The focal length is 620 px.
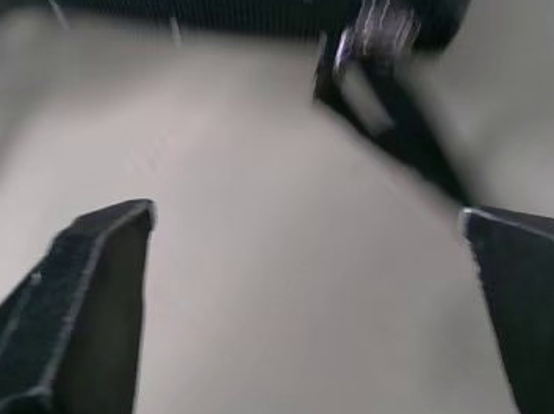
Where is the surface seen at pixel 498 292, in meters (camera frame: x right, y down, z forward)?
(0.033, 0.013, 0.094)

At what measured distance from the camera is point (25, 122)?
25.5 centimetres

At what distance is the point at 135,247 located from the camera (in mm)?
89

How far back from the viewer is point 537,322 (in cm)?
8.1

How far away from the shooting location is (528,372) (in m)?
0.084

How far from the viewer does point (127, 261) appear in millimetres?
85

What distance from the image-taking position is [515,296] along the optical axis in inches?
3.45

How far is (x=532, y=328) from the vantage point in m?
0.083

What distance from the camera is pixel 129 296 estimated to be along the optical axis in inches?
3.30

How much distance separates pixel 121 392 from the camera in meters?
0.076
